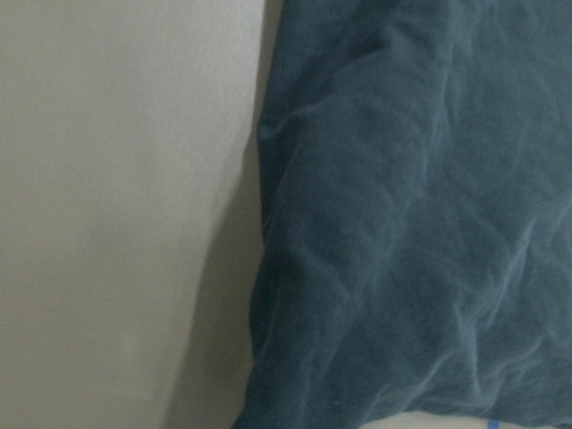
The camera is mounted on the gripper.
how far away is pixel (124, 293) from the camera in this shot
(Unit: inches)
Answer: 5.4 in.
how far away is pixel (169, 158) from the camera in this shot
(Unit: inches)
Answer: 5.7 in.
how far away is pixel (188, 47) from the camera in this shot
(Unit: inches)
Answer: 5.8 in.
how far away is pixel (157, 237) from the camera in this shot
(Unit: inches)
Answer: 5.6 in.
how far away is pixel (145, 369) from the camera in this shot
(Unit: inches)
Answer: 5.6 in.
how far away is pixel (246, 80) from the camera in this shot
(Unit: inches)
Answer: 6.1 in.
